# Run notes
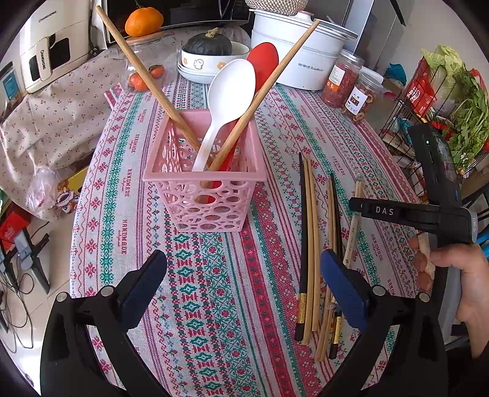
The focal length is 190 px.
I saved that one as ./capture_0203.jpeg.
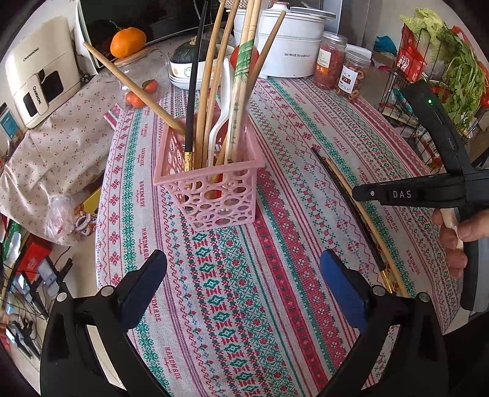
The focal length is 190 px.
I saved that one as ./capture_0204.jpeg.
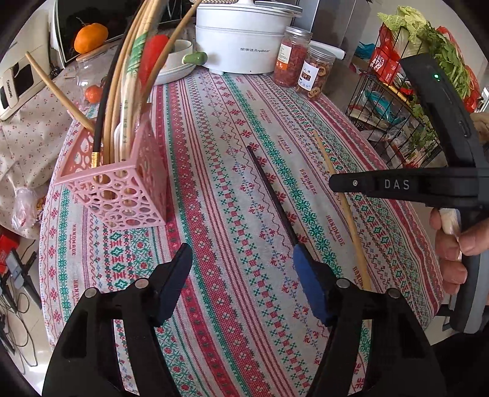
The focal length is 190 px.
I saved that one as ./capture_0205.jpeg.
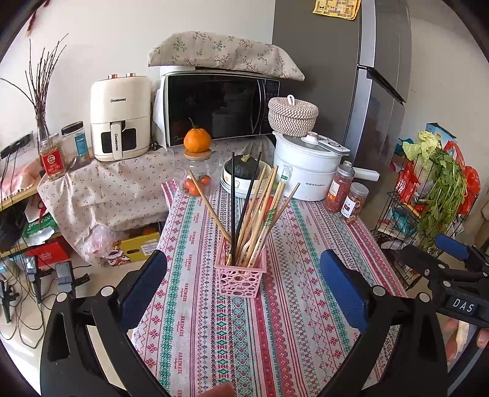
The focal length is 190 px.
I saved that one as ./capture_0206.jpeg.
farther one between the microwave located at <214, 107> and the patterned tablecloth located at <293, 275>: The microwave.
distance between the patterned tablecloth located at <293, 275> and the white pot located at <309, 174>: 11.5 in.
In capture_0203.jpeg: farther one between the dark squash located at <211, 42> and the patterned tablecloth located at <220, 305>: The dark squash.
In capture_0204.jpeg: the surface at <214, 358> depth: 5.2 in.
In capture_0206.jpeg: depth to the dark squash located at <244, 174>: 21.2 in.
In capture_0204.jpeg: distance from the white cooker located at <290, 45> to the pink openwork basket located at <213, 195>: 14.5 in.
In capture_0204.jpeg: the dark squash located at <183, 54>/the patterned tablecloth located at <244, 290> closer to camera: The patterned tablecloth.
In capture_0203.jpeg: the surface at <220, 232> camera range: 7.7 in.
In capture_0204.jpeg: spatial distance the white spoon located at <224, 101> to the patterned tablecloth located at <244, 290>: 6.8 in.
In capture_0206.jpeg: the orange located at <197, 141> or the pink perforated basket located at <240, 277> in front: The pink perforated basket.
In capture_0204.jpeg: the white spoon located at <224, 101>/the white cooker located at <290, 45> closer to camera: The white spoon.
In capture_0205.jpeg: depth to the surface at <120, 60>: 3.9 in.
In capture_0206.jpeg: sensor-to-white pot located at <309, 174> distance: 20.5 in.
